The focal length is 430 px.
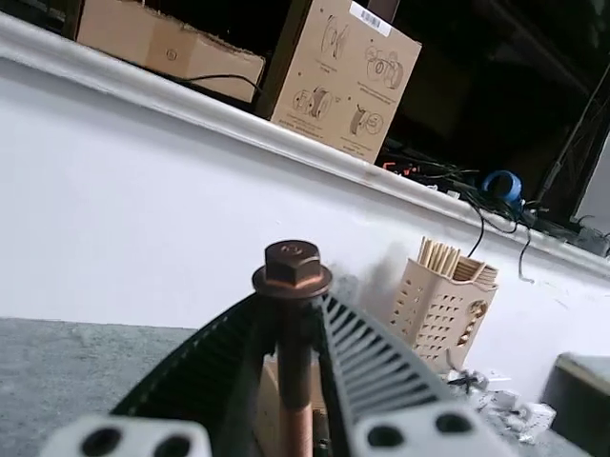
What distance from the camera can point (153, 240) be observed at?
468 millimetres

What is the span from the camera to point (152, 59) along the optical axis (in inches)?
15.72

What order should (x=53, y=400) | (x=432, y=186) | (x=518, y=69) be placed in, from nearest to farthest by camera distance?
(x=53, y=400) < (x=432, y=186) < (x=518, y=69)

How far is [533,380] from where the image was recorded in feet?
3.142

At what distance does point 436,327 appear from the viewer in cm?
58.3

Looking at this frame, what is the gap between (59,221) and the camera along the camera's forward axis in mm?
414

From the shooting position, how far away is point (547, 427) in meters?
0.539

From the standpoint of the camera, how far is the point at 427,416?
0.253 feet

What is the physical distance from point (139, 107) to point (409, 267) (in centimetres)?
39.9

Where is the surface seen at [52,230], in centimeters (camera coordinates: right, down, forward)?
(-24.1, 0.2, 41.4)

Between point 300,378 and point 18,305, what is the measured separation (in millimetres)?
408

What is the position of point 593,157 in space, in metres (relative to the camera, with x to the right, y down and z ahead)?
(0.657, -0.161, 0.979)

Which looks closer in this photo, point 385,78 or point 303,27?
point 303,27

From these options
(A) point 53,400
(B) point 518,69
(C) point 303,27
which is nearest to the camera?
(A) point 53,400

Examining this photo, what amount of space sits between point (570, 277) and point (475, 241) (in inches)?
12.34

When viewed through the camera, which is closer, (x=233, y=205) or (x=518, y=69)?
(x=233, y=205)

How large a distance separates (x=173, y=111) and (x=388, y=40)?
29.8 centimetres

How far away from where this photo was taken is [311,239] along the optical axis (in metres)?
0.582

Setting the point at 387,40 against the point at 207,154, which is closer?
the point at 207,154

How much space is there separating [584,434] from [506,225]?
2.011ft

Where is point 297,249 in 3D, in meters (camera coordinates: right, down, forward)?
(-0.002, 0.006, 0.115)

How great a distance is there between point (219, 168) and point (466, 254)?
46.9cm

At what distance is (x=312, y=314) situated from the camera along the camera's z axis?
11.2cm
